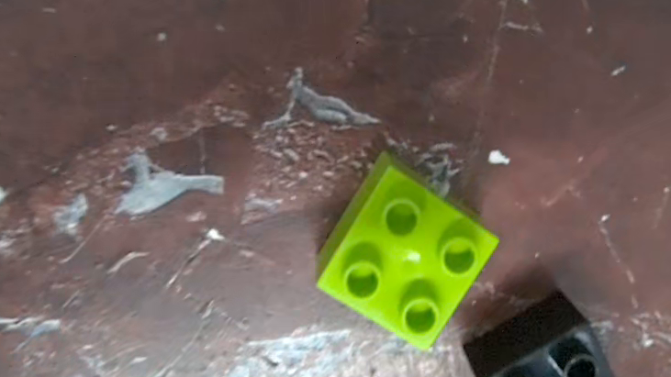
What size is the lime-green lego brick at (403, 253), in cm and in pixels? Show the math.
Actual span ≈ 3.4 cm
Opposite edges: (344, 215), (465, 292)
Span in pixels = sqrt((465 - 344)^2 + (292 - 215)^2) = 143 px
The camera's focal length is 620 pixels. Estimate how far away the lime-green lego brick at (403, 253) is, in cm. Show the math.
Depth = focal length * actual span / span in pixels = 620 * 3.4 / 143 = 14.7 cm
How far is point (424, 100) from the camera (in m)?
0.158
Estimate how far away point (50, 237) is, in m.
0.152
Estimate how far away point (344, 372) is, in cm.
17.0
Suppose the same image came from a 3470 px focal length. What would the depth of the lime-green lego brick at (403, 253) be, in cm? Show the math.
Depth = focal length * actual span / span in pixels = 3470 * 3.4 / 143 = 82.5 cm
